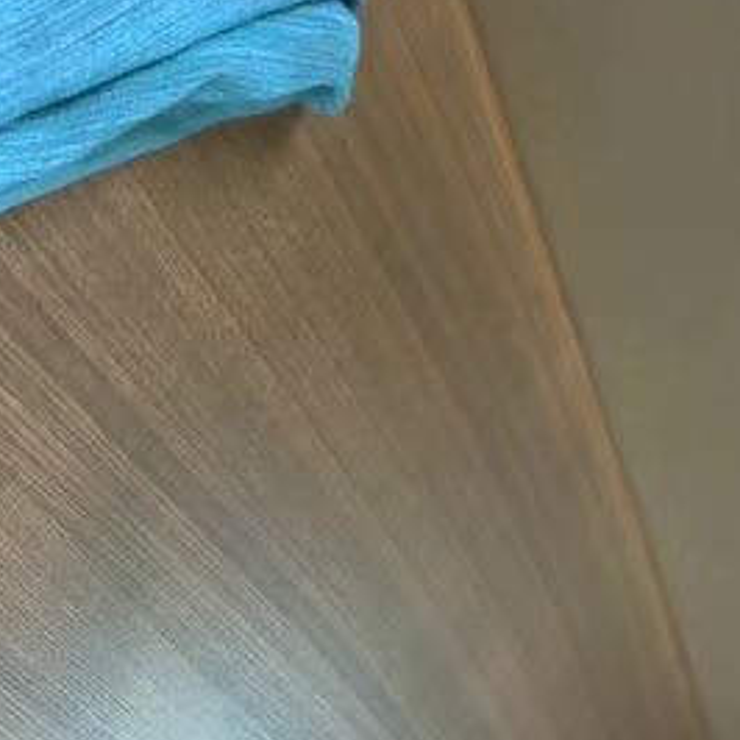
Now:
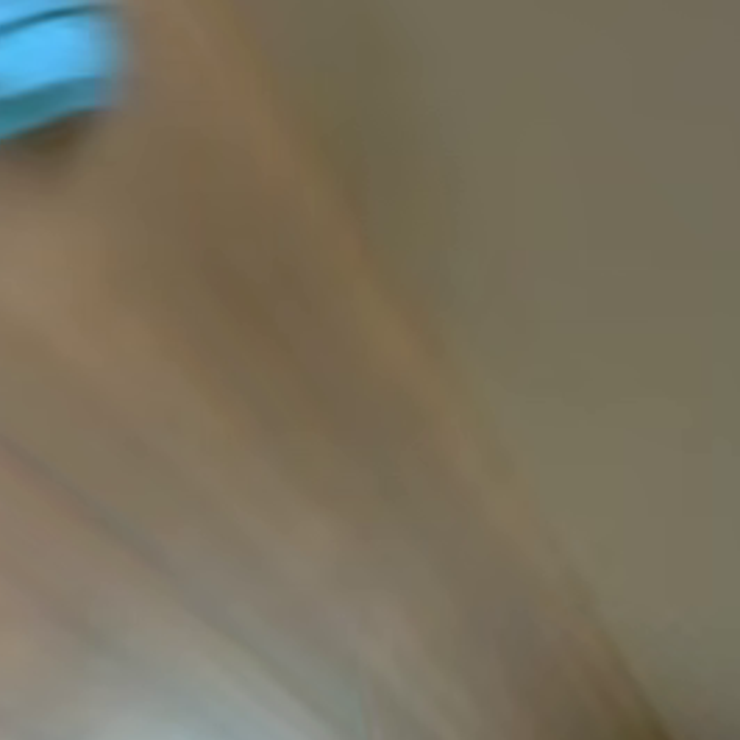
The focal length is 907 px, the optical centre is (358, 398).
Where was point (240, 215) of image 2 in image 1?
[438, 218]
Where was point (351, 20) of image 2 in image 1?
[616, 18]
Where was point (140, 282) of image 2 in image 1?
[326, 288]
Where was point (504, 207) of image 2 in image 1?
out of view
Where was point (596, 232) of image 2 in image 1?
out of view
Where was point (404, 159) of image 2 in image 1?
[631, 180]
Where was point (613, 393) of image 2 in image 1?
out of view
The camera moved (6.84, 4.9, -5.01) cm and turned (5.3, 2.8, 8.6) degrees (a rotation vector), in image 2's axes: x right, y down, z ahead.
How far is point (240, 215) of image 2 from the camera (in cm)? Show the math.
Same point in image 1: (438, 218)
Lens distortion: small
Without the rotation = (438, 218) rotated by (-5.3, -2.8, -8.6) degrees = (372, 297)
Parallax in x = 372 − 240 = 132 px
Pixels from centre = 372 − 358 = 14 px
Depth = (focal length × move right − pixels from centre × move ahead) ÷ parallax = (907 × 6.84 − 14 × (-5.01)) ÷ 132 = (6203.88 − (-70.14)) ÷ 132 = 6274.02 ÷ 132 = 47.5 cm
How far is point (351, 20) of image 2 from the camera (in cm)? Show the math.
Same point in image 1: (616, 18)
Lens distortion: small
Without the rotation = (616, 18) rotated by (-5.3, -2.8, -8.6) degrees = (510, 87)
Parallax in x = 510 − 351 = 159 px
Pixels from centre = 510 − 358 = 152 px
Depth = (focal length × move right − pixels from centre × move ahead) ÷ parallax = (907 × 6.84 − 152 × (-5.01)) ÷ 159 = (6203.88 − (-761.52)) ÷ 159 = 6965.4 ÷ 159 = 43.8 cm
